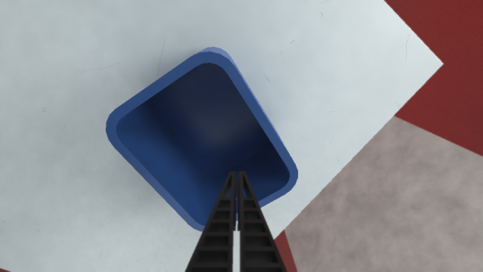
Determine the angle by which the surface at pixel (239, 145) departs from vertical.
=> Around 90°.
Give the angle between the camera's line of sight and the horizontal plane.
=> Around 67°.
